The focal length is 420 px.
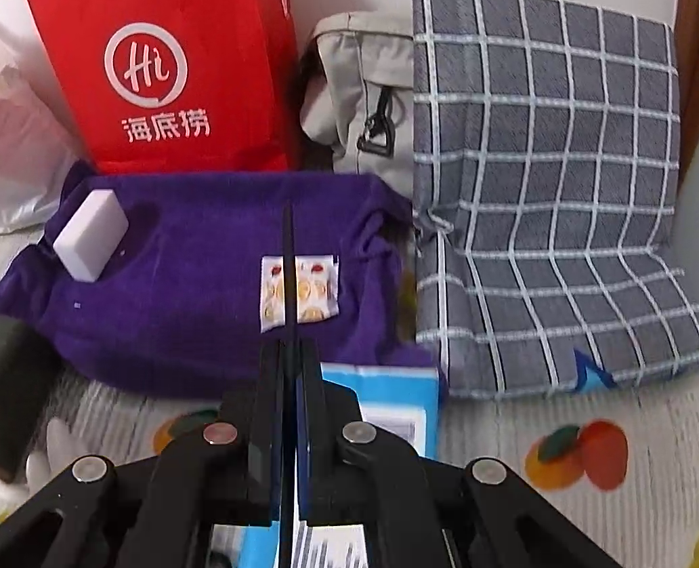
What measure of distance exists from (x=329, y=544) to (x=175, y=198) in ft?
1.137

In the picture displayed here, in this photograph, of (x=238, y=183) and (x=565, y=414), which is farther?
(x=238, y=183)

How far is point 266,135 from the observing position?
35.7cm

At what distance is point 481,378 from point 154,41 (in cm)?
36.2

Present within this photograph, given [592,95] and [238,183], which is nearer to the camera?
[592,95]

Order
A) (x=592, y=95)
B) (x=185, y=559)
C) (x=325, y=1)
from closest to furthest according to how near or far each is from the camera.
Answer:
(x=185, y=559)
(x=592, y=95)
(x=325, y=1)

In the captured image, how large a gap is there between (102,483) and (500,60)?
12.26 inches

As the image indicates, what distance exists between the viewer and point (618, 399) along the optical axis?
257 millimetres

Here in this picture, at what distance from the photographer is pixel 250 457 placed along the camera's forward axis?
74mm

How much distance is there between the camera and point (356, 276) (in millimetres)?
323

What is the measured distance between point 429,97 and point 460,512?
26.1 cm

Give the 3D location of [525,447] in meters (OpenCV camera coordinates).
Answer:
(0.118, 0.108, 0.244)

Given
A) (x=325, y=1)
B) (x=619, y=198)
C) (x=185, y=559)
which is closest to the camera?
(x=185, y=559)

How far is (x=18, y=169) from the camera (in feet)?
1.083

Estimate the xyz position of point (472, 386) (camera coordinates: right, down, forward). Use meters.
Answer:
(0.078, 0.064, 0.250)

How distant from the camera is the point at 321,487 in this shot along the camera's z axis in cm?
7.1

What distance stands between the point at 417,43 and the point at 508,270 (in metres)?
0.187

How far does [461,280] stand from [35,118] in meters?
0.457

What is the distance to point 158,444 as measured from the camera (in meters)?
0.249

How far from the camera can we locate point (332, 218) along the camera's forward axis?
1.182ft

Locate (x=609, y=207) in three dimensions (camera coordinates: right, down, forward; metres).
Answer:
(0.231, -0.060, 0.312)

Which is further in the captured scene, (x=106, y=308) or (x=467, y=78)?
(x=106, y=308)

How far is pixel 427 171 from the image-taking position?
0.956 ft
